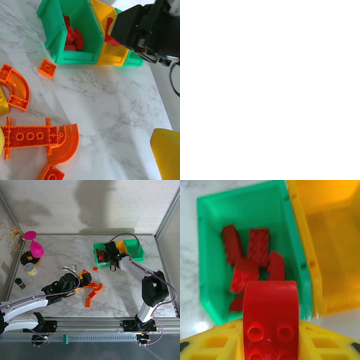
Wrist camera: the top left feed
**How far left/right must the TCP travel to sit in line with the long orange plate at <31, 137> in metres? Answer in JSON. Use signs: + is right.**
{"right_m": -0.072}

**How far left/right must the TCP travel to sit in line with the small square orange brick at <47, 68> in metres? Answer in JSON. Count right as positive.**
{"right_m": -0.065}

**What's the depth to the long orange plate at <31, 137> in metres? Answer in JSON.**
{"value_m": 0.229}

**Tell me how much farther the gripper must advance to line up with the small square orange brick at <47, 68>. Report lengths in metres. Answer in JSON.**
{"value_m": 0.224}

